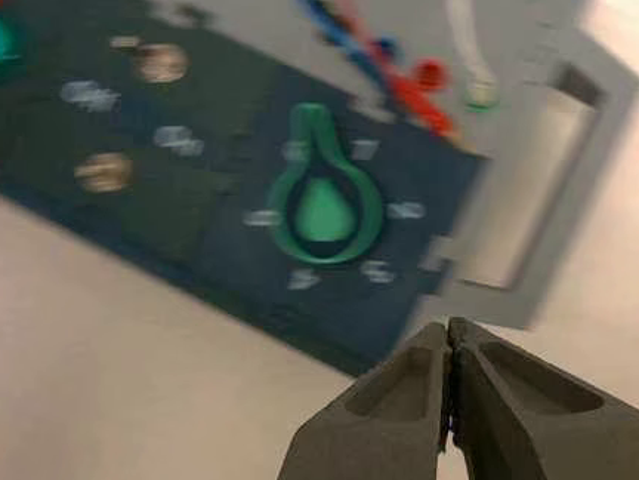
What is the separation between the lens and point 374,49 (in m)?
0.27

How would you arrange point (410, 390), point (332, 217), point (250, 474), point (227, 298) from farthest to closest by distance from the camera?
point (250, 474) → point (227, 298) → point (332, 217) → point (410, 390)

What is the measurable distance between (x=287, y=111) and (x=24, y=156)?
0.12 meters

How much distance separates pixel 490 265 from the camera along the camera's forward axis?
0.33 meters

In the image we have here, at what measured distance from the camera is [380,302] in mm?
268

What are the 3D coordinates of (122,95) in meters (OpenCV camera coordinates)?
(-0.086, -0.064, 0.293)

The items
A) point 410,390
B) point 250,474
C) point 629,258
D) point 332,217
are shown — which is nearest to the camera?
point 410,390

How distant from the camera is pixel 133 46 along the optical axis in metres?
0.29

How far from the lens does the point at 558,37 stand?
252 millimetres

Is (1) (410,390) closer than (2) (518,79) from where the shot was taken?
Yes

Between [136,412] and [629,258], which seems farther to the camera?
[136,412]

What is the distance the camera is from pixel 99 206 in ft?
0.97

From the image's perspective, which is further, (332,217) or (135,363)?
(135,363)

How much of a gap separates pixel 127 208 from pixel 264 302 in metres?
0.07

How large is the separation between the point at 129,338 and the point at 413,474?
335mm

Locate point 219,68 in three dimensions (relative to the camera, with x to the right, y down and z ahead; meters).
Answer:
(-0.042, -0.075, 0.283)

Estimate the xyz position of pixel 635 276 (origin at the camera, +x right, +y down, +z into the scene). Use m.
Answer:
(0.174, 0.020, 0.325)

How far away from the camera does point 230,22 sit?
0.928ft

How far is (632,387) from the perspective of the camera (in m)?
0.33

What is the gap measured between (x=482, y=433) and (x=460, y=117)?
0.586 ft

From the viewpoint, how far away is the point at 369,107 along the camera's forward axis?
0.883ft

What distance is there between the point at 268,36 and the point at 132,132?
0.07 m

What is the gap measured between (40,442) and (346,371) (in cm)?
22.2
